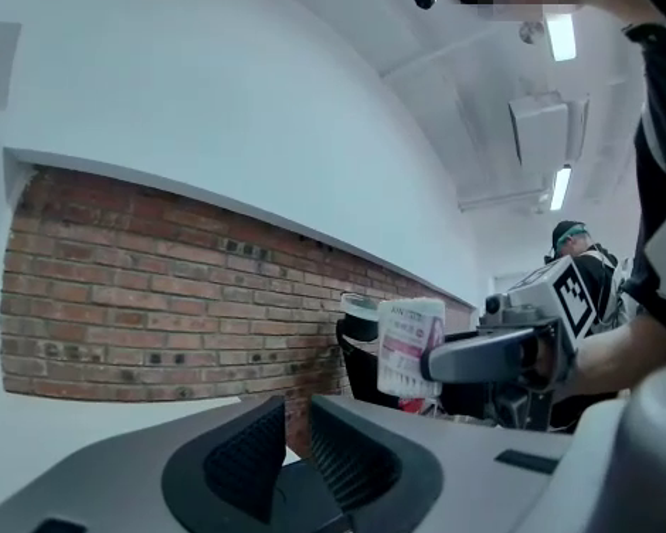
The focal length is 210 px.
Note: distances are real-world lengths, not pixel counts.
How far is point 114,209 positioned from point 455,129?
3003 millimetres

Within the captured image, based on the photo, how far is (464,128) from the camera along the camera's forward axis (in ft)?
6.92

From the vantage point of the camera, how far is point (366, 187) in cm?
116.1

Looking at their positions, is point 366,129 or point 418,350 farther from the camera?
point 366,129

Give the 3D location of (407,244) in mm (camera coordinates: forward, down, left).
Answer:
(1491, -155, -516)

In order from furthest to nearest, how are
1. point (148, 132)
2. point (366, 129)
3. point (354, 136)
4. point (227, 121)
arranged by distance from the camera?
1. point (366, 129)
2. point (354, 136)
3. point (227, 121)
4. point (148, 132)

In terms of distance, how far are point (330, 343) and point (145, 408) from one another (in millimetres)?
842

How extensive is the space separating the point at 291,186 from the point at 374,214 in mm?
569

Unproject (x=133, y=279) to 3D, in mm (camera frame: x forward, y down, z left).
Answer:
(464, 26, 578)

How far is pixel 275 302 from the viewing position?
831mm

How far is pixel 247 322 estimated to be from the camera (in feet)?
2.39

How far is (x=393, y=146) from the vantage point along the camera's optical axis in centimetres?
153.8

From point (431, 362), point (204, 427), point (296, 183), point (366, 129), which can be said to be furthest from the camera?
point (366, 129)

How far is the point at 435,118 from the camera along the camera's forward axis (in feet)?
6.73

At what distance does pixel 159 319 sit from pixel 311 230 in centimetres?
63.5

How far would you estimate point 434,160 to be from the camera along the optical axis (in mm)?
2422

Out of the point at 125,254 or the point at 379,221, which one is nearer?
the point at 125,254

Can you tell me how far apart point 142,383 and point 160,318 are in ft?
0.72

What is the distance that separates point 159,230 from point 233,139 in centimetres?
37.8

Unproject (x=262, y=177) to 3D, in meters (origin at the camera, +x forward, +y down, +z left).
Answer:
(0.682, -0.307, 0.229)

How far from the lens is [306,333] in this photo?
0.94 m

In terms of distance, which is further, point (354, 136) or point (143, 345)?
point (354, 136)

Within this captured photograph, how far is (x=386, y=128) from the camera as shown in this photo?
1499 millimetres
